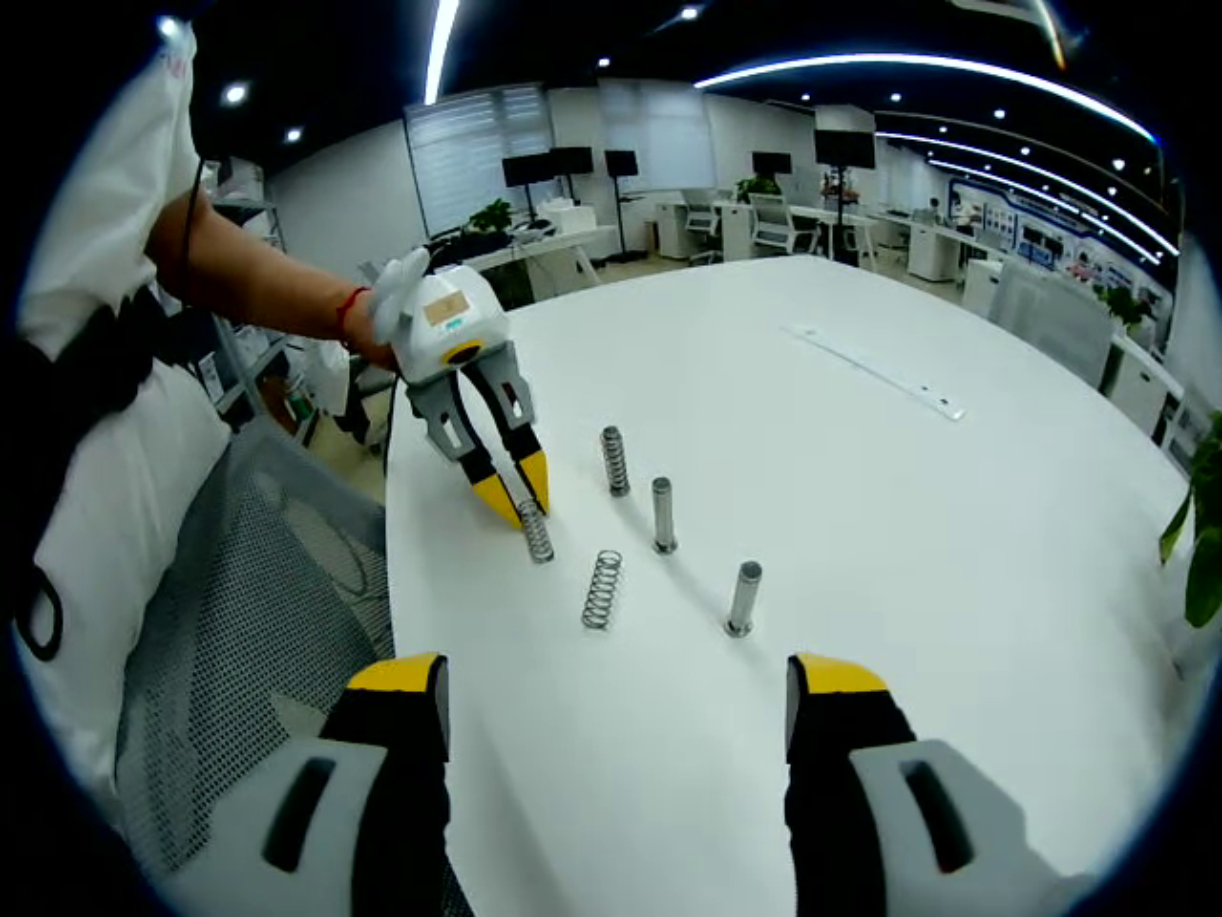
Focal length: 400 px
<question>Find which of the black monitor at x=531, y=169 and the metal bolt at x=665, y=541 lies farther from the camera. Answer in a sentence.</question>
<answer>That would be the black monitor.</answer>
